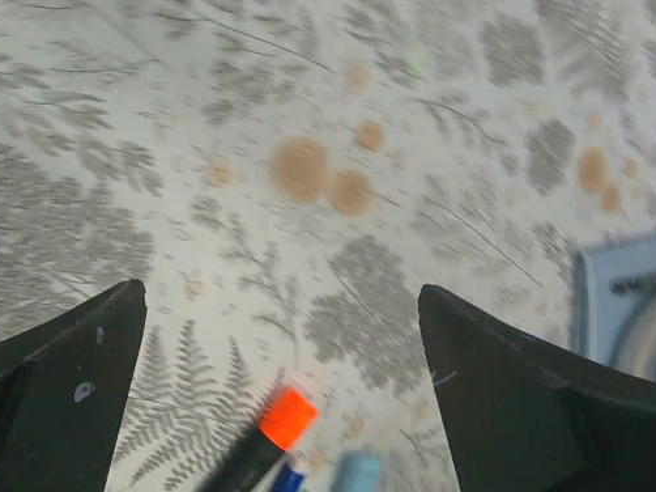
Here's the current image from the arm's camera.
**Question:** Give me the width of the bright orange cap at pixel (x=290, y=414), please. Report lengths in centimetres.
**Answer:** 3.2 cm

